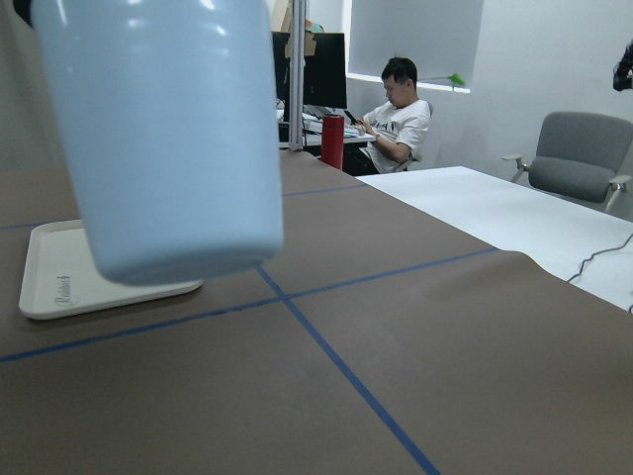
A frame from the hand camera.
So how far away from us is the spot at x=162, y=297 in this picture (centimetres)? 58.9 cm
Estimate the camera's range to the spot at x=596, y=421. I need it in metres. 0.421 m
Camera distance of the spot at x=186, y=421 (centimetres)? 40.4 cm
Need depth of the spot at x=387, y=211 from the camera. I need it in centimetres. 93.6 cm
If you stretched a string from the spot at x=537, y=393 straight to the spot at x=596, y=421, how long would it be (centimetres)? 5.4 cm
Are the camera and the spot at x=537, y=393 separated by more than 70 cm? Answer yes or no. no
